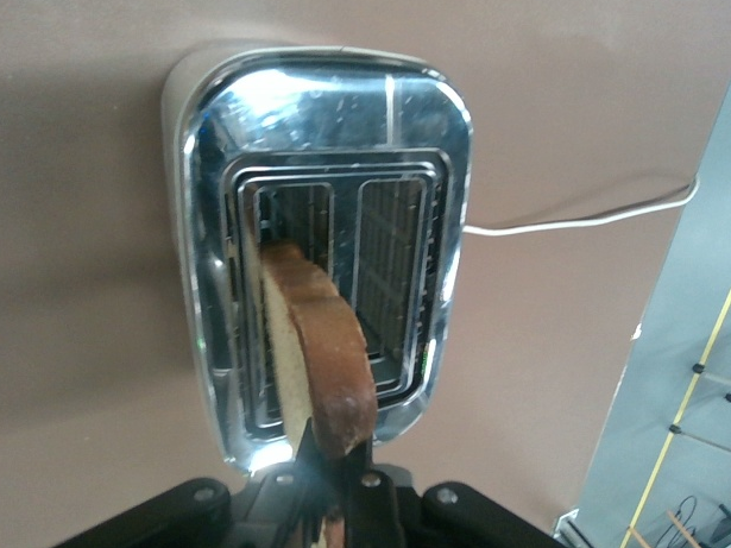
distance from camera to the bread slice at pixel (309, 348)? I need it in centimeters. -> about 13.3cm
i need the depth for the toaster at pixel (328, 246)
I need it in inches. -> about 9.5in
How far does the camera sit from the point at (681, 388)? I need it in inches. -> about 107.3in
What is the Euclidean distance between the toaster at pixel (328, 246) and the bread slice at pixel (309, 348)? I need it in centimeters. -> about 11.3cm
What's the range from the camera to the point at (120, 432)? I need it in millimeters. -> about 437mm
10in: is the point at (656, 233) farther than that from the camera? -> yep
